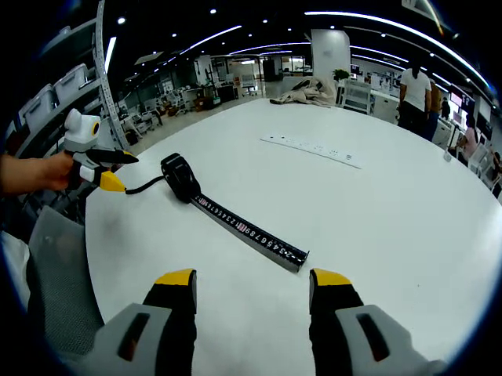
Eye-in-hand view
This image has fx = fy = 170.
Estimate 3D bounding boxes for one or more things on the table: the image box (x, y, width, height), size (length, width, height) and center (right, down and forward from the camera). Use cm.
1. black tape measure: [161, 154, 147, 119], [27.9, 4.4, 8.0], [-4.8, 2.6, 24.0] cm

